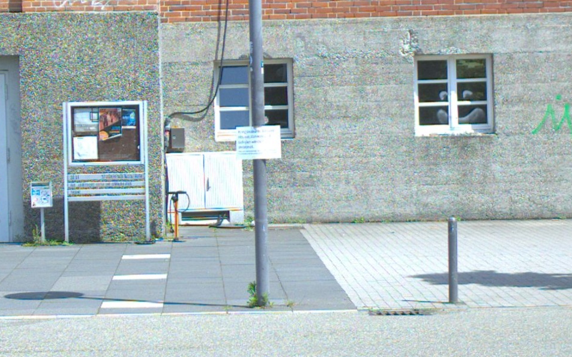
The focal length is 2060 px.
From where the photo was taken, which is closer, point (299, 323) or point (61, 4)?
point (299, 323)

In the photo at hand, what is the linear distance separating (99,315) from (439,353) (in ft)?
16.4

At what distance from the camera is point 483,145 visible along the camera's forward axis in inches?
1201

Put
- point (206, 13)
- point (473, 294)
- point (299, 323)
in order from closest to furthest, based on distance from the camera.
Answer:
point (299, 323) < point (473, 294) < point (206, 13)

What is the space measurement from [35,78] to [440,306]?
33.7 feet

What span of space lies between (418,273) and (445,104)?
898 cm

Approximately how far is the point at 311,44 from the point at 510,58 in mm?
2947

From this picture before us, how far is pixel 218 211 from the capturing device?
3010 centimetres

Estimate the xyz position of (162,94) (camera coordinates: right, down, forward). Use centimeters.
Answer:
(-164, -111, 2736)

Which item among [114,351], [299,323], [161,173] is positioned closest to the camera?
[114,351]

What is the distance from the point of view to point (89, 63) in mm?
27331

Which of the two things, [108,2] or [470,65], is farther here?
[470,65]

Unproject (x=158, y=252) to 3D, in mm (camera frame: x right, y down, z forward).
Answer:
(-1583, 915, 25579)

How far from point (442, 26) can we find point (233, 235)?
493 centimetres

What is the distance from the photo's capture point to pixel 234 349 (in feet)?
48.7

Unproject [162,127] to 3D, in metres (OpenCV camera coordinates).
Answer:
(-1.61, -0.67, 26.85)

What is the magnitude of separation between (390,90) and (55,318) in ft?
42.7

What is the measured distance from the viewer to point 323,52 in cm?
3038

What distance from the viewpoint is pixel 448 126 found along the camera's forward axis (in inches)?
1405

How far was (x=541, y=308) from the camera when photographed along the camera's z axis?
18.6 metres

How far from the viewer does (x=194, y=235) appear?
27.4 metres

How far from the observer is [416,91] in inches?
1199
